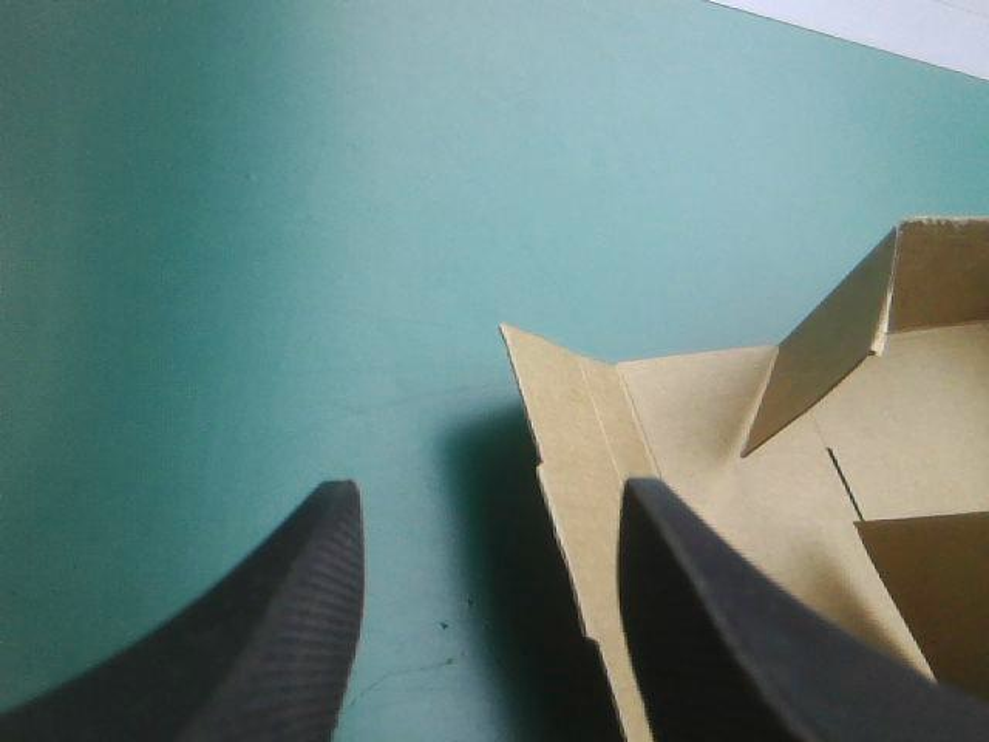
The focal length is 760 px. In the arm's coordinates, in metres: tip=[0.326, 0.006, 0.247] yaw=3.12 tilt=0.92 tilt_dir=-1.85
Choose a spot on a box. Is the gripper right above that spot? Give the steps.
Box: pixel (829, 449)
Going straight down, the gripper lands at: (340, 669)
Error right in the picture ≈ 0.222 m
Error up in the picture ≈ 0.097 m
Picture right, in the arm's axes = (cos(yaw), sin(yaw)) = (cos(3.12), sin(3.12)) = (-1.000, 0.022)
Picture up, in the arm's axes = (-sin(yaw), cos(yaw)) = (-0.022, -1.000)
Move = error right · picture right + error up · picture up = 0.222 · (-1.000, 0.022) + 0.097 · (-0.022, -1.000) = (-0.224, -0.092) m
Target = tip + move = (0.326, 0.006) + (-0.224, -0.092) = (0.102, -0.086) m
Distance to move = √((-0.224)² + (-0.092)²) = 0.242 m
Lined up (within 0.02 m)? 0.242 ≥ 0.02, so no
